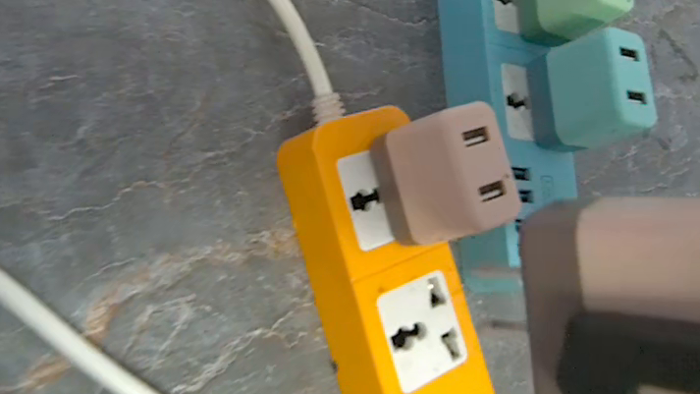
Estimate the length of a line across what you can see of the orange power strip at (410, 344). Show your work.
True size ≈ 5.5 cm
Edge pixels: (336, 366), (473, 327)
Size in the image = √((473 - 336)² + (366 - 327)²) = 142 px
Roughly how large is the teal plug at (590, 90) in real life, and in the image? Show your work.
True size ≈ 4.4 cm
Edge pixels: (580, 37), (600, 144)
Size in the image = √((600 - 580)² + (144 - 37)²) = 109 px
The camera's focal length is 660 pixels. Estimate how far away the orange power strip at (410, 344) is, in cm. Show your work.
Distance = focal length × true size / size in the image = 660 × 5.5 / 142 = 25.6 cm
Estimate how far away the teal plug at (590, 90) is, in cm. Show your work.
Distance = focal length × true size / size in the image = 660 × 4.4 / 109 = 26.6 cm
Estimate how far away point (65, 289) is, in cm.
22.0
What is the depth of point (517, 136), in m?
0.300
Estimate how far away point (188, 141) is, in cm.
25.5
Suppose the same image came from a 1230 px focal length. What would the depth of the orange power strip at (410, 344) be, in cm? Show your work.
Distance = focal length × true size / size in the image = 1230 × 5.5 / 142 = 47.6 cm
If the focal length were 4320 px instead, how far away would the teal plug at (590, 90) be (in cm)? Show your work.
Distance = focal length × true size / size in the image = 4320 × 4.4 / 109 = 174.4 cm
